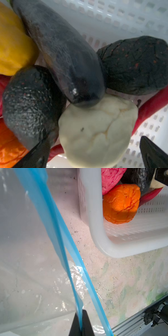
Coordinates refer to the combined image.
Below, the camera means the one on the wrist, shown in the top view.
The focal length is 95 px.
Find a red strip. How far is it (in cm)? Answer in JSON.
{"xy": [167, 93], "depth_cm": 12.2}
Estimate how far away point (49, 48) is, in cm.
7.1
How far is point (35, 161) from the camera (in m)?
0.071
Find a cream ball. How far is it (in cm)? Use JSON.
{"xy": [96, 131], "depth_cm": 7.8}
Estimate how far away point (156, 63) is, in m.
0.081
